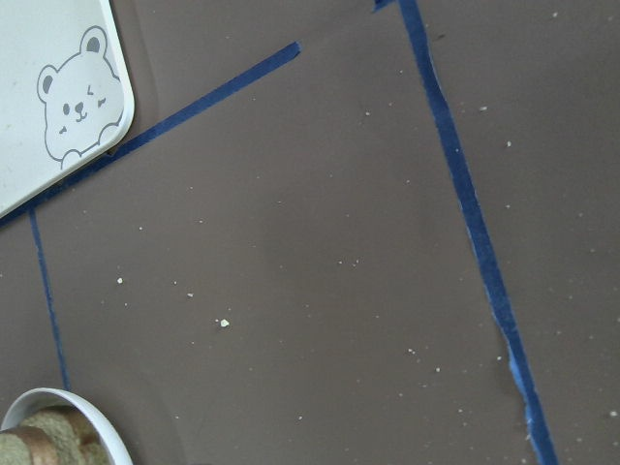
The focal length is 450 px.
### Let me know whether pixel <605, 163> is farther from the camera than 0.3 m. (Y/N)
N

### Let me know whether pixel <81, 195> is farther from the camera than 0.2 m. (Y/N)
Y

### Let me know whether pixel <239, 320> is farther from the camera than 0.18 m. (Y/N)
Y

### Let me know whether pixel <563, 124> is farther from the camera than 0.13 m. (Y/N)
Y

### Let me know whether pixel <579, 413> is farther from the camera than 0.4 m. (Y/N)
N

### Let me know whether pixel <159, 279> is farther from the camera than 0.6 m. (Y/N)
N

